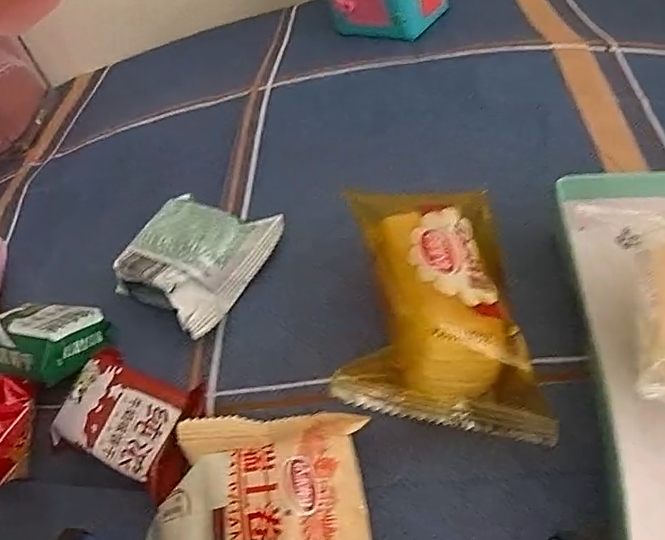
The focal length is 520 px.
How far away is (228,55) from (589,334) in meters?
0.366

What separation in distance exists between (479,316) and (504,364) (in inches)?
0.73

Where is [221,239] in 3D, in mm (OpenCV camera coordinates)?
(-50, -15, 235)

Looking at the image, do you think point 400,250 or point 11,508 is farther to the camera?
point 11,508

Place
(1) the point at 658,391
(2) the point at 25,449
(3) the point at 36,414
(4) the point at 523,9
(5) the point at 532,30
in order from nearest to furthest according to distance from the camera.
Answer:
1. (1) the point at 658,391
2. (2) the point at 25,449
3. (3) the point at 36,414
4. (5) the point at 532,30
5. (4) the point at 523,9

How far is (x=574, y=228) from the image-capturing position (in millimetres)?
191

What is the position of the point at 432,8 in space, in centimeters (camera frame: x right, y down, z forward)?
(7.6, -20.5, 36.3)

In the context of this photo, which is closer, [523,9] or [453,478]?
[453,478]

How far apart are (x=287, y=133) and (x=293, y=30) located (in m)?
0.160

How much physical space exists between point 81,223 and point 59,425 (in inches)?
6.46

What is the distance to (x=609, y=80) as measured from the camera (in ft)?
0.932

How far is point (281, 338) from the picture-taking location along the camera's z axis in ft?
0.734

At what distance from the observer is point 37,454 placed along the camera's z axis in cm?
21.6

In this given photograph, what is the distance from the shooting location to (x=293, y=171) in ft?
0.950

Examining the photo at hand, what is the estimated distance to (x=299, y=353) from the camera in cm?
21.7

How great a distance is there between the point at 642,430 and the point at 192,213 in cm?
22.2

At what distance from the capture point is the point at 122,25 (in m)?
0.469

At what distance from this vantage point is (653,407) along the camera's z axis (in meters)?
0.163

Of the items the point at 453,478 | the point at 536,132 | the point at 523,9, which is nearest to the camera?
the point at 453,478

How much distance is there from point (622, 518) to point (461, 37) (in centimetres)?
32.7

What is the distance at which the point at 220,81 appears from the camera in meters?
0.383

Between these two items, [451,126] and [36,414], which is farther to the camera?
[451,126]

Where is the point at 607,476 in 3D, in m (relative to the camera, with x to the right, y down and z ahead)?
(0.096, 0.066, 0.151)
